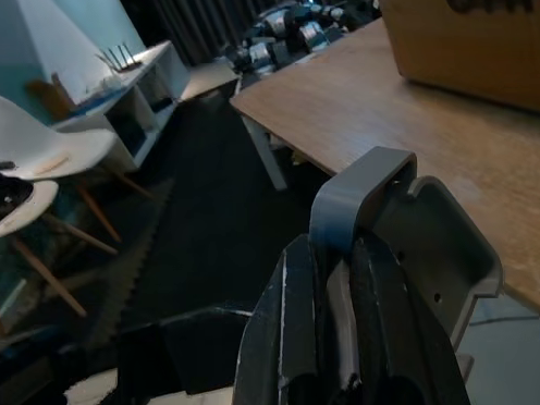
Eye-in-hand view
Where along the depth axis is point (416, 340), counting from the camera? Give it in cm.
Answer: 7.0 cm
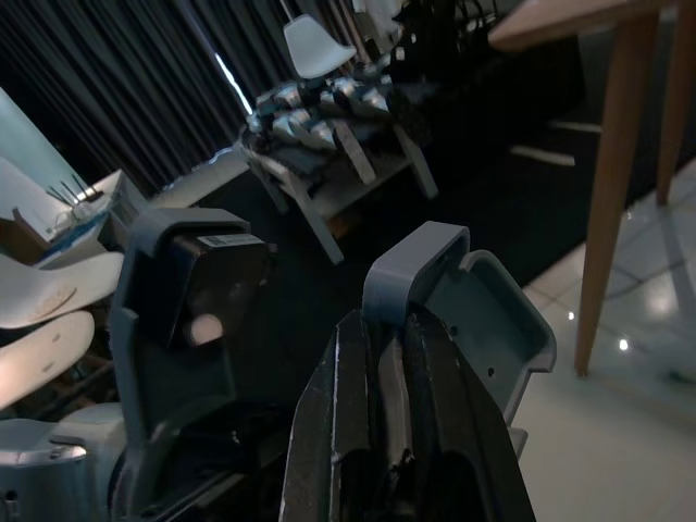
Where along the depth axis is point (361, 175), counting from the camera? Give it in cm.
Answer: 129.4 cm
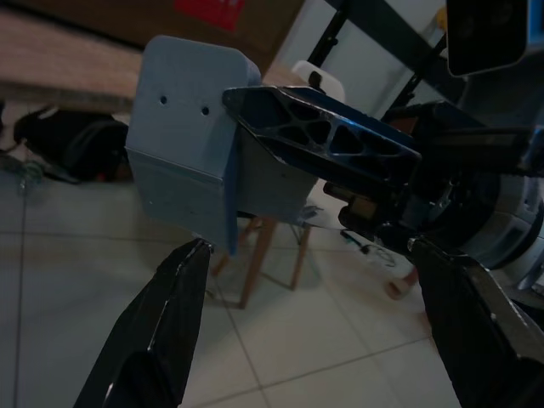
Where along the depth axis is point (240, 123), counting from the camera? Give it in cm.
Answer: 12.0 cm
